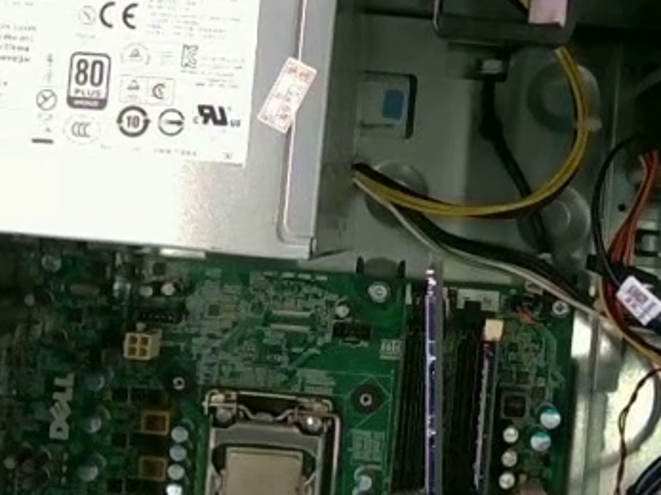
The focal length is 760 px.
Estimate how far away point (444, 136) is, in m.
0.313
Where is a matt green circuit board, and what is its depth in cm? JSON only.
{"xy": [162, 391], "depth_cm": 30.0}
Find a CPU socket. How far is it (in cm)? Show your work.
Location: (269, 465)
Edge pixels: (206, 476), (328, 480)
Span in the image = sqrt((328 - 206)^2 + (480 - 476)^2) = 122 px
Real span ≈ 4.7 cm
Distance = focal length * real span / span in the image = 760 * 4.7 / 122 = 29.3 cm
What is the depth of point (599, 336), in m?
0.306
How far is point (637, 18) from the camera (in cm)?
27.1
